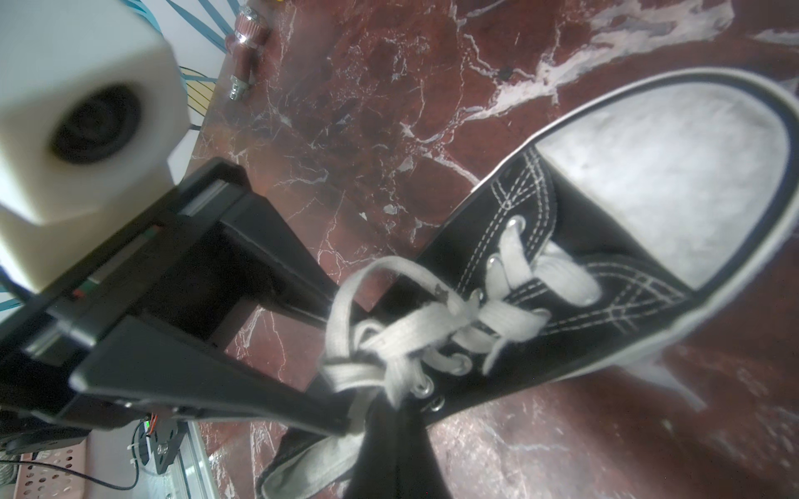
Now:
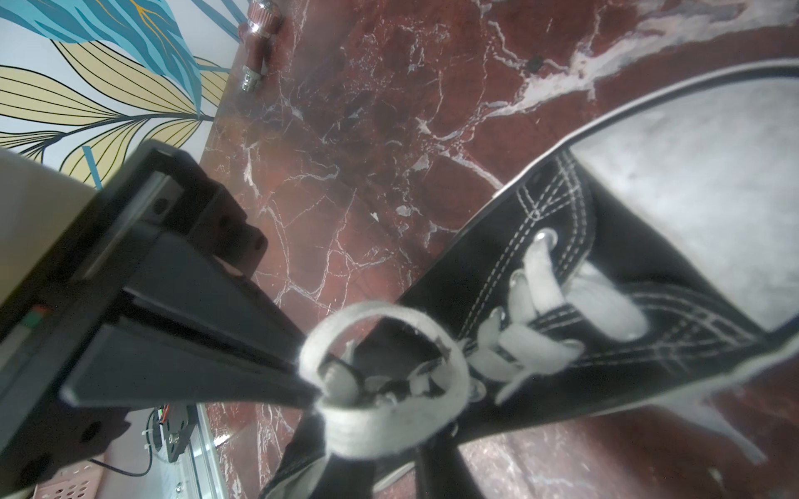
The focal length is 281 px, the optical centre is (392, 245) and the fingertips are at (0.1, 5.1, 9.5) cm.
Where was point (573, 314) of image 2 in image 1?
[540, 286]
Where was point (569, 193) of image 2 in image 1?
[535, 184]
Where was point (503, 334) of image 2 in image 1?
[482, 310]
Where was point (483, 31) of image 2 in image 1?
[459, 43]
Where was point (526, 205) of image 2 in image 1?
[499, 196]
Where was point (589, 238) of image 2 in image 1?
[551, 221]
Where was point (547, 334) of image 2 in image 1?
[519, 306]
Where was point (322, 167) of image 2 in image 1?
[311, 171]
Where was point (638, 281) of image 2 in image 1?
[591, 254]
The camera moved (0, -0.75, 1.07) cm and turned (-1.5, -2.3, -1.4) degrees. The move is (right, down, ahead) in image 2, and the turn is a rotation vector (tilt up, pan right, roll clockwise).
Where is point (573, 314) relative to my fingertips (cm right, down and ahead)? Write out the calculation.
In image 1: (540, 286)
Lens distortion: small
Corrected for the turn = (540, 286) rotated by (1.5, 2.3, 1.4) degrees = (553, 283)
Disparity in y = 283 - 314 = -31 px
Pixels from centre = 283 - 245 = 38 px
Depth = (focal length * move down - pixels from centre * move ahead) / disparity = (281 * (-0.75) - 38 * 1.07) / (-31) = (-210.75 - 40.66) / (-31) = -251.41 / (-31) = 8.1 cm
Right of the camera: about 5.2 cm
Down from the camera: about 1.8 cm
Offset = (right, down, depth) - fingertips = (5.2, 1.8, 8.1) - (0.1, 5.1, 9.5) = (5.1, -3.3, -1.4) cm
Between the fingers? no
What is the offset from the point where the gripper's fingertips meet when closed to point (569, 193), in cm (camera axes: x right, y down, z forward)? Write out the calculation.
In image 1: (535, 184)
Lens distortion: small
Corrected for the turn = (535, 184) rotated by (1.5, 2.3, 1.4) degrees = (552, 179)
Disparity in x = 552 - 569 = -17 px
Pixels from centre = 552 - 392 = 160 px
Depth = (focal length * move right - pixels from centre * move ahead) / disparity = (281 * 0 - 160 * 1.07) / (-17) = (0 - 171.2) / (-17) = -171.2 / (-17) = 10.1 cm
Right of the camera = (x - centre x) * depth / focal length = (569 - 392) * 10.1 / 281 = 6.4 cm
Down from the camera = (y - centre y) * depth / focal length = (193 - 245) * 10.1 / 281 = -1.9 cm
Offset = (right, down, depth) - fingertips = (6.4, -1.9, 10.1) - (0.1, 5.1, 9.5) = (6.3, -7.0, 0.6) cm
Between the fingers? no
